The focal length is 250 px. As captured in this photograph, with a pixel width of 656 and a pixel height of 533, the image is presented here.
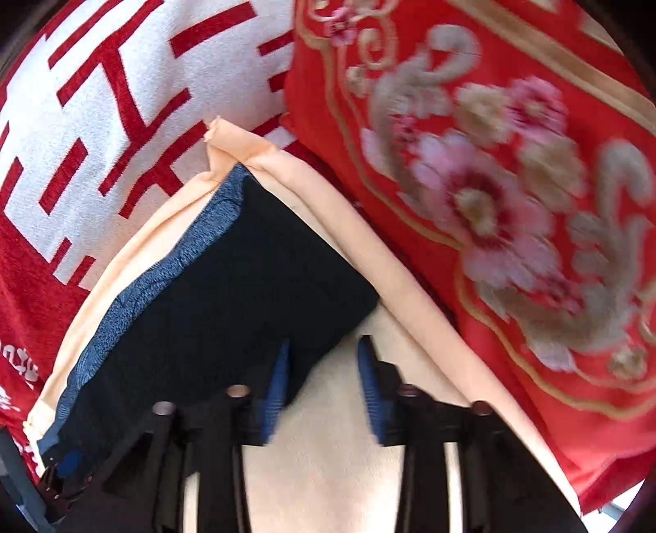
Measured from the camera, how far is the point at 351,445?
11.3cm

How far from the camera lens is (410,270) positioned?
0.13 metres

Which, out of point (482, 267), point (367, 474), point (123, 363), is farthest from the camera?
point (123, 363)

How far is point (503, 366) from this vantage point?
0.283ft

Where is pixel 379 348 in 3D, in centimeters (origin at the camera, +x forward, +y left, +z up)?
(12.9, -3.1, -3.8)

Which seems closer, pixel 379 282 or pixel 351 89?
pixel 351 89

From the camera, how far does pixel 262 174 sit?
0.20m

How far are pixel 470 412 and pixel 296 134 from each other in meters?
0.23

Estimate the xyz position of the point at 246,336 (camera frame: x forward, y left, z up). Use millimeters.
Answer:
(145, 46, -35)

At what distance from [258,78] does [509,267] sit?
0.23m

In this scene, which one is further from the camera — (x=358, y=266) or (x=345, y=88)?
(x=358, y=266)

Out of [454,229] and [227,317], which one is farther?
[227,317]

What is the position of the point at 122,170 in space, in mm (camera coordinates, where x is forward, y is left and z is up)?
(149, 171, 92)

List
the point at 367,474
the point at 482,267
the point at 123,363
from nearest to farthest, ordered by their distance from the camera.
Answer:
the point at 482,267
the point at 367,474
the point at 123,363

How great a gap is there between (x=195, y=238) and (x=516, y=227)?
19.0cm

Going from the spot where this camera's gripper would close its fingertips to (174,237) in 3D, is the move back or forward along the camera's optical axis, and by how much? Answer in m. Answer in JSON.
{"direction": "forward", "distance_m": 0.071}

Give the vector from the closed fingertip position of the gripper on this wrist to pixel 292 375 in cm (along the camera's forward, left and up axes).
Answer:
(0.3, 1.7, -1.8)

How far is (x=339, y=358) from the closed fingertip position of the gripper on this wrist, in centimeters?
1.2

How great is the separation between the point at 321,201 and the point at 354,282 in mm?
66

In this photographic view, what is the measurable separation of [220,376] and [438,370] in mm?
127

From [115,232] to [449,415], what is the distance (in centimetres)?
29.6

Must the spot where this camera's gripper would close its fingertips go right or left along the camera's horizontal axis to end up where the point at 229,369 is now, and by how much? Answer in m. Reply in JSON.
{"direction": "left", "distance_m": 0.058}

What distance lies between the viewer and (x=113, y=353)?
6.02 inches

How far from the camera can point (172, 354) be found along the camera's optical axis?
0.15 m

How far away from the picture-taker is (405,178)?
88 millimetres

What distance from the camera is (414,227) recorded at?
106mm

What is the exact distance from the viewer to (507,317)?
7.0cm
